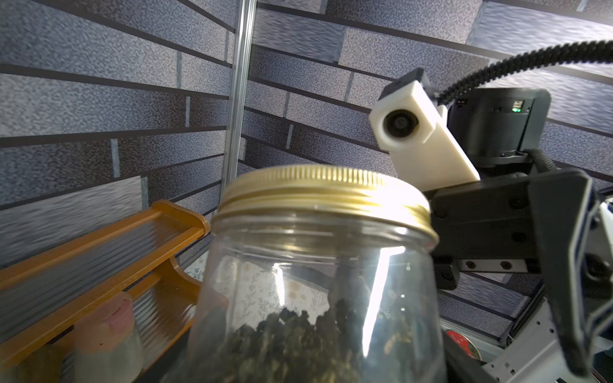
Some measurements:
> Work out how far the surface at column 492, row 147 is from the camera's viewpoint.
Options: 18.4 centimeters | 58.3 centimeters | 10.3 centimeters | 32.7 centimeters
18.4 centimeters
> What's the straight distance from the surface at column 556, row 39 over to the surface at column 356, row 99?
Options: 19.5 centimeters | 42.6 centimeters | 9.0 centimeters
42.6 centimeters
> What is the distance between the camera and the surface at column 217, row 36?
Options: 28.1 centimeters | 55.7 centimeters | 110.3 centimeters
55.7 centimeters
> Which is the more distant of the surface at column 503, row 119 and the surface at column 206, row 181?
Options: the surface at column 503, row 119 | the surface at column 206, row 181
the surface at column 206, row 181
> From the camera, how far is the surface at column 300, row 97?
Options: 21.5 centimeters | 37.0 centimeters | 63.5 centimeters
63.5 centimeters
